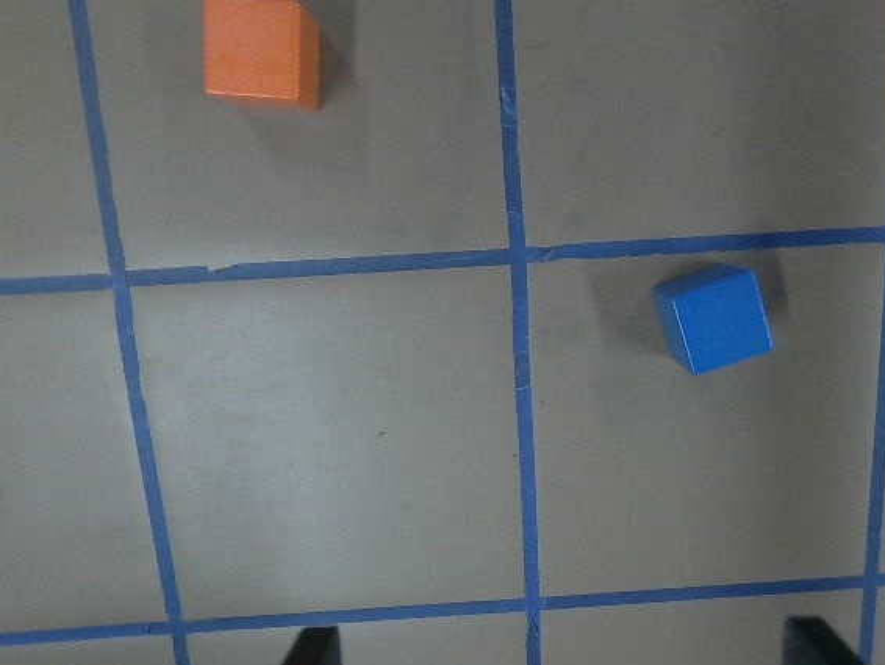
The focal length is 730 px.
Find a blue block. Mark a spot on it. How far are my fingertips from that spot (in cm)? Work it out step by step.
Where the fingertips would meet: pixel (557, 639), depth ≈ 16.0 cm
Blue block: pixel (713, 321), depth ≈ 41.3 cm
Ahead = object depth − fingertip depth = 41.3 − 16.0 = 25.3 cm
Right of the fingertips ≈ 10.8 cm
Down from the fingertips ≈ -9.0 cm
Distance = √(ahead² + right² + down²) = √(25.3² + 10.8² + (-9.0)²) = 28.9 cm
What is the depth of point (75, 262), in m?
0.444
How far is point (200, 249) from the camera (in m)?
0.445
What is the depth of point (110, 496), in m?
0.478
